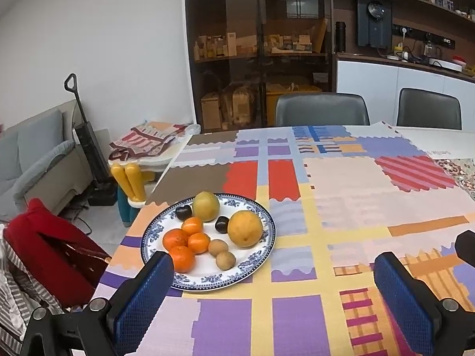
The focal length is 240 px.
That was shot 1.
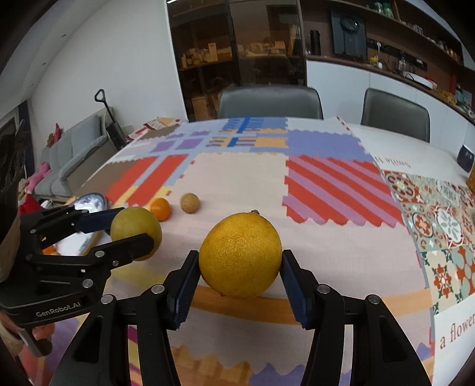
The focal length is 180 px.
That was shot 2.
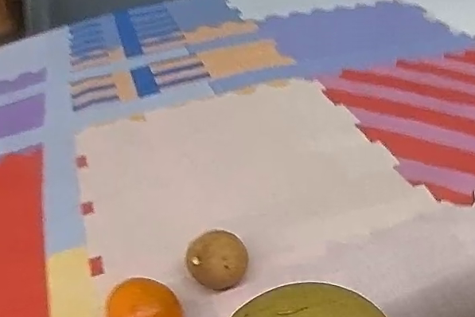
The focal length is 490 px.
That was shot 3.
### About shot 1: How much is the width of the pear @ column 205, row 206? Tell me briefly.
The real-world width of the pear @ column 205, row 206 is close to 47 millimeters.

